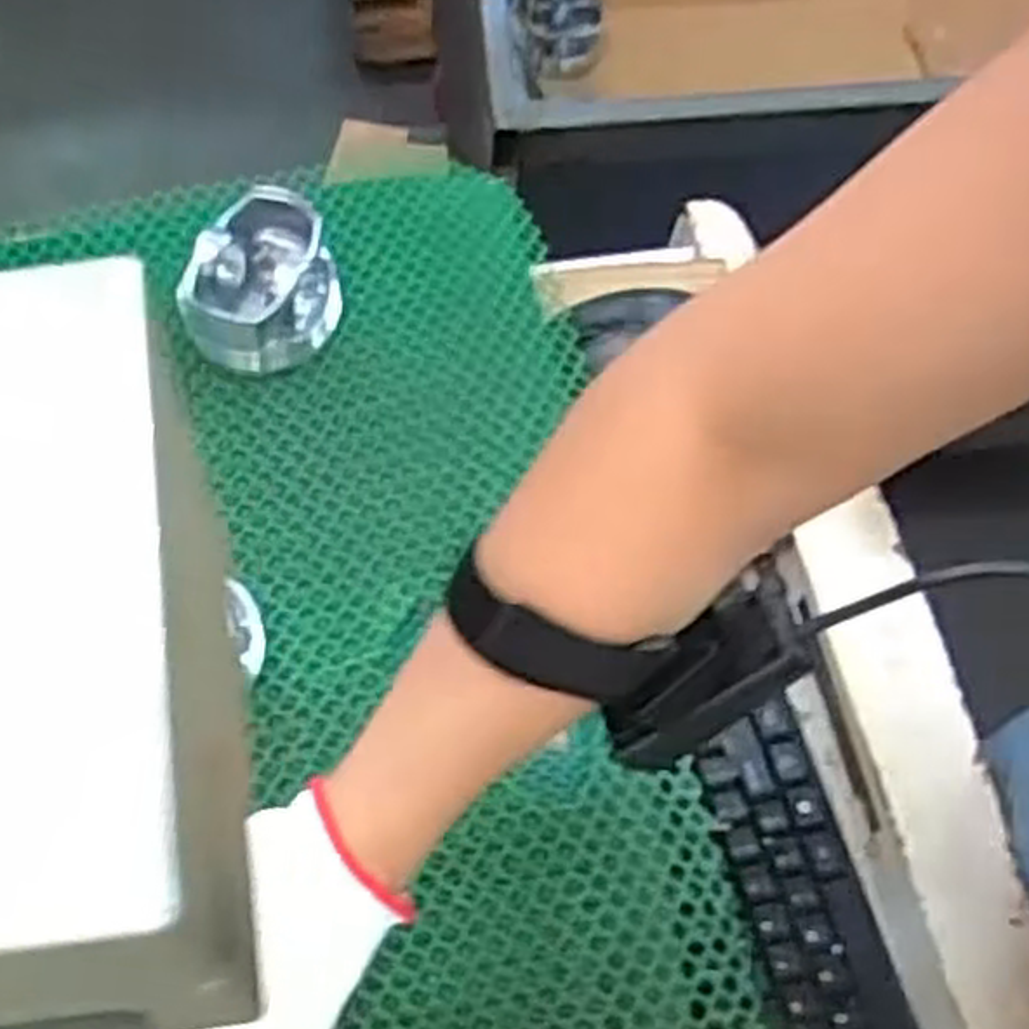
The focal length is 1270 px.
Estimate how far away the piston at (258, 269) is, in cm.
66.3
